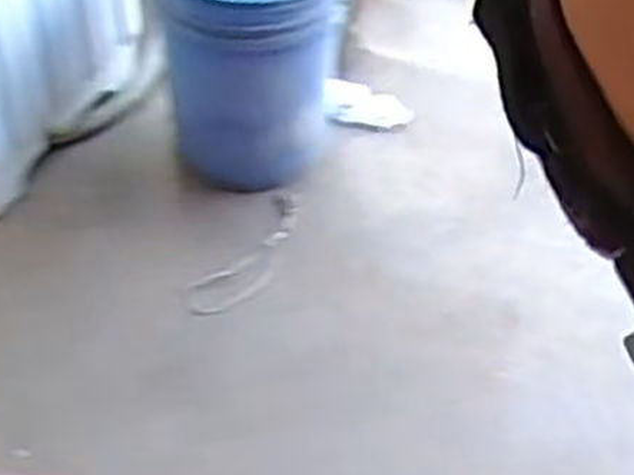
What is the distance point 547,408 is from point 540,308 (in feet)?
0.663

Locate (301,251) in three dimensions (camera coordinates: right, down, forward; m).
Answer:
(-0.024, 0.023, 1.678)

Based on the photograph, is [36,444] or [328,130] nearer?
[36,444]

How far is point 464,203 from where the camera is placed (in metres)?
1.772

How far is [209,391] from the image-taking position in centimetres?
145.8

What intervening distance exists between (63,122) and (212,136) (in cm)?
31.5

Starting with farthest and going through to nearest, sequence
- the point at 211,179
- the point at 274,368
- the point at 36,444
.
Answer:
the point at 211,179 → the point at 274,368 → the point at 36,444

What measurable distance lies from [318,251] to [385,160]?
28.6 cm

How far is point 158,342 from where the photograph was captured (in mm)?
1513

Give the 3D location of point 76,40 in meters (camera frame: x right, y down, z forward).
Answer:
(-0.398, -0.325, 1.792)

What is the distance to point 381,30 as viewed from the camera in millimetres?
2060

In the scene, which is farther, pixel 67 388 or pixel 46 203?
pixel 46 203

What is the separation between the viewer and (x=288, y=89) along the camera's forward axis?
161.7 centimetres

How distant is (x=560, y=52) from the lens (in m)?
0.188

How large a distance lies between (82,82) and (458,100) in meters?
0.652

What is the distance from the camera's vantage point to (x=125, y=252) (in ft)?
5.509

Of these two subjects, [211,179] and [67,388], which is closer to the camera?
[67,388]

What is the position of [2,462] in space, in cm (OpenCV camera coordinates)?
(-40.0, 28.8, 133.6)

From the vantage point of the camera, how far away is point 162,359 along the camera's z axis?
148.5 cm

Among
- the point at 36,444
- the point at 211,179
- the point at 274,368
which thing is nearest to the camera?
the point at 36,444

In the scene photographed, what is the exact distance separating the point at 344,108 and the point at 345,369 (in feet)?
1.891

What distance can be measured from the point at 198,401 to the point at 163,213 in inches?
15.82

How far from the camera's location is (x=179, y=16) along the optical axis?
1628mm
